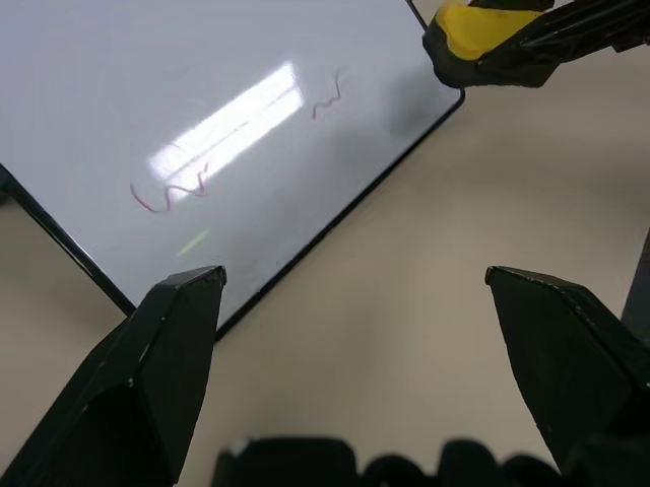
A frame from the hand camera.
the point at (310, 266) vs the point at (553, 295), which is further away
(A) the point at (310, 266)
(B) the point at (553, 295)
(A) the point at (310, 266)
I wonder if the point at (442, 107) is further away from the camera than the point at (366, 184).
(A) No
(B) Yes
(B) Yes
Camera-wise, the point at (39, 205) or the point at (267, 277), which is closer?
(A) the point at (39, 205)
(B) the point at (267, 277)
(A) the point at (39, 205)
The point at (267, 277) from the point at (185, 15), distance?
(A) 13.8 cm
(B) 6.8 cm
(A) 13.8 cm
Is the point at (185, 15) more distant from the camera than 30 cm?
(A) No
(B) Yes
(A) No
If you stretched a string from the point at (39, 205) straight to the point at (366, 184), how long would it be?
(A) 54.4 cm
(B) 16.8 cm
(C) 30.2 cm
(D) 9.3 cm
(B) 16.8 cm
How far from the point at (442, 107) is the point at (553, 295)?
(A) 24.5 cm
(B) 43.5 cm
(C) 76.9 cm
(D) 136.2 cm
(A) 24.5 cm
